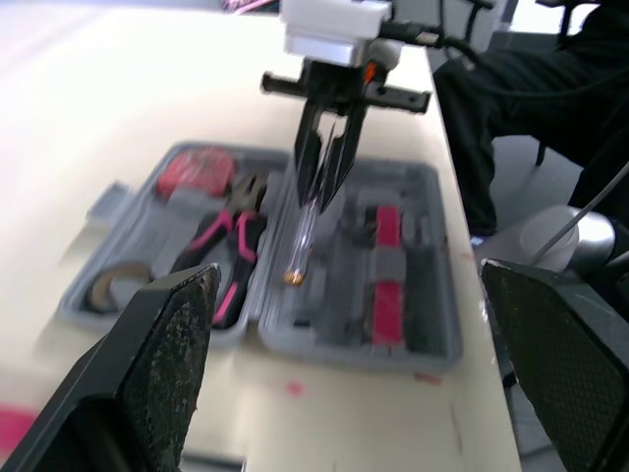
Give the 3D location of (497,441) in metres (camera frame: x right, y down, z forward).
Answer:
(0.094, 0.106, 0.202)

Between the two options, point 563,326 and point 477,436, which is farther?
point 477,436

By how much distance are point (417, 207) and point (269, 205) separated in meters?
0.118

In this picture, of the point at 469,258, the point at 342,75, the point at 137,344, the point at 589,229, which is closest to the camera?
the point at 137,344

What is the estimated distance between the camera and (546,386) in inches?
2.97

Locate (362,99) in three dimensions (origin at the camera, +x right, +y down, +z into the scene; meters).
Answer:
(0.028, -0.088, 0.246)

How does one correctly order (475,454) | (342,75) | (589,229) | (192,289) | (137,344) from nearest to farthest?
(137,344) → (192,289) → (475,454) → (342,75) → (589,229)

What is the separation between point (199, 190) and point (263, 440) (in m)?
0.195

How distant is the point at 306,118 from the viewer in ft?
0.847

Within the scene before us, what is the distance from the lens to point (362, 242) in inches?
11.08

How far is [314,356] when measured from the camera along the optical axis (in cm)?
21.5

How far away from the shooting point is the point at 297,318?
234 millimetres

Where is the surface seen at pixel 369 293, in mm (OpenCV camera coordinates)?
(32, 35, 247)

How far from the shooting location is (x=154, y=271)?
0.823ft

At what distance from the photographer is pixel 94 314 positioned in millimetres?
232

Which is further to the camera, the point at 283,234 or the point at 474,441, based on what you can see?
the point at 283,234

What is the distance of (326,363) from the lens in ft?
0.733

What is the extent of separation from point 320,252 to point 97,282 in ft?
0.475

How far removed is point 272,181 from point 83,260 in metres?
0.151

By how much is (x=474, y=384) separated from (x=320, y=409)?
0.089 m

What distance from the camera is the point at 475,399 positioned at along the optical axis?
215 mm

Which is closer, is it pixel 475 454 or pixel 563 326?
pixel 563 326

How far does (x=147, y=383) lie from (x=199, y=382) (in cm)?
2.4
